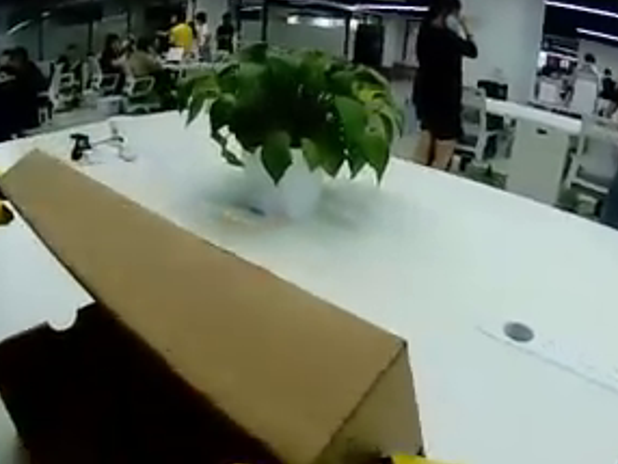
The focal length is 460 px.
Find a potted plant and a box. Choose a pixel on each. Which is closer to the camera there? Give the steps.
Potted plant: pixel (307, 115), depth ≈ 66.7 cm
Box: pixel (292, 396), depth ≈ 9.3 cm
Comparison: 9.3 < 66.7
Closer to the camera: box
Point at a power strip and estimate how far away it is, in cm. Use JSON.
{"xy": [515, 335], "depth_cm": 51.5}
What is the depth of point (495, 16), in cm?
478.2
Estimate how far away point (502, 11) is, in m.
4.72
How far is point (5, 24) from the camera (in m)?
4.34
